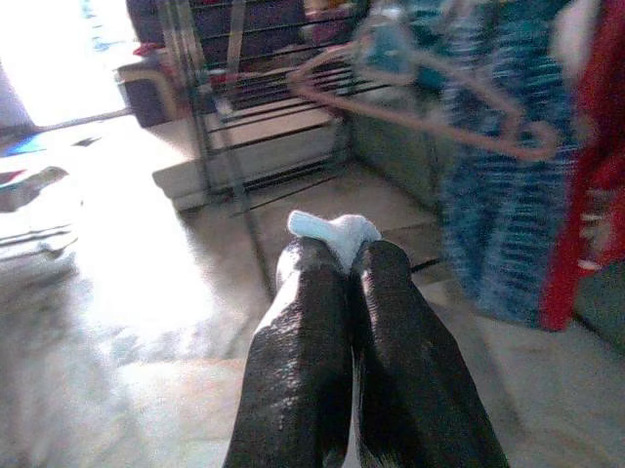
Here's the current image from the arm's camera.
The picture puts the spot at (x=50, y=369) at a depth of 93.5 cm.
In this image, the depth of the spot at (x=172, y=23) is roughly 93.6 cm.
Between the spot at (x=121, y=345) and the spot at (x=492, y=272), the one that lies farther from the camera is the spot at (x=121, y=345).
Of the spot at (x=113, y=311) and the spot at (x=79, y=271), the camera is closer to the spot at (x=113, y=311).
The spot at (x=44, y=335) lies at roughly 102.2 cm from the camera.
